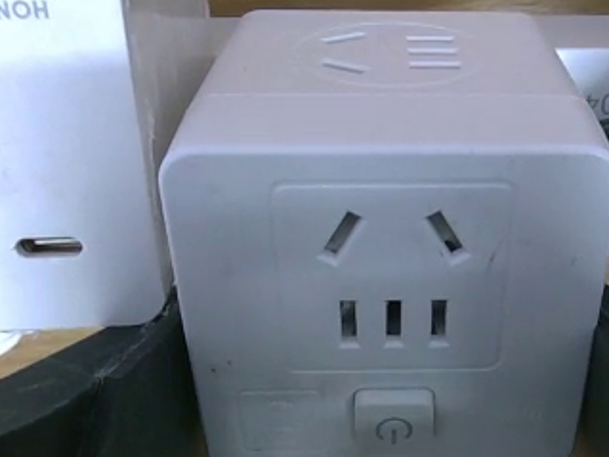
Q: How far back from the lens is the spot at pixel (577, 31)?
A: 0.159 metres
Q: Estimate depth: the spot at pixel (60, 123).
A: 0.106 metres
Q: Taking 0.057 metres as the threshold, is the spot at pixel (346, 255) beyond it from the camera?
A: yes
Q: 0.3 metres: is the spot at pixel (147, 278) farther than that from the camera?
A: no
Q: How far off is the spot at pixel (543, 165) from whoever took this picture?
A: 0.093 metres
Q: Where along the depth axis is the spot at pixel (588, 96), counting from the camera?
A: 0.151 metres
